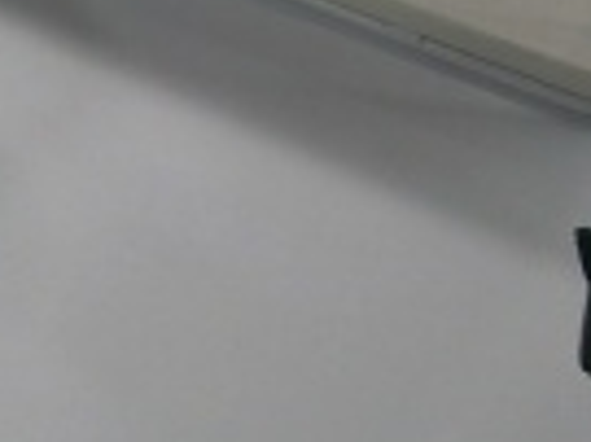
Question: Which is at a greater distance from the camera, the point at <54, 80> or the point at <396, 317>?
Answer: The point at <54, 80>.

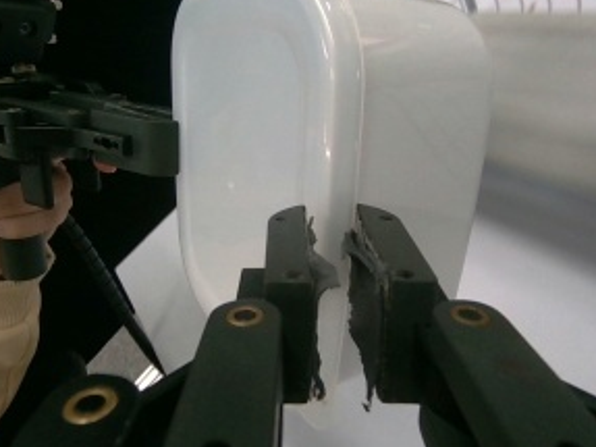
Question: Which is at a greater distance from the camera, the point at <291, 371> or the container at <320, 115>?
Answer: The container at <320, 115>.

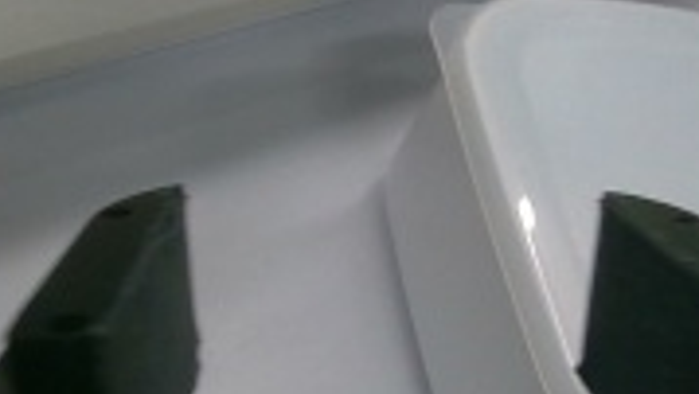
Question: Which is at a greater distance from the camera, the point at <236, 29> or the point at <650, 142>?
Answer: The point at <236, 29>.

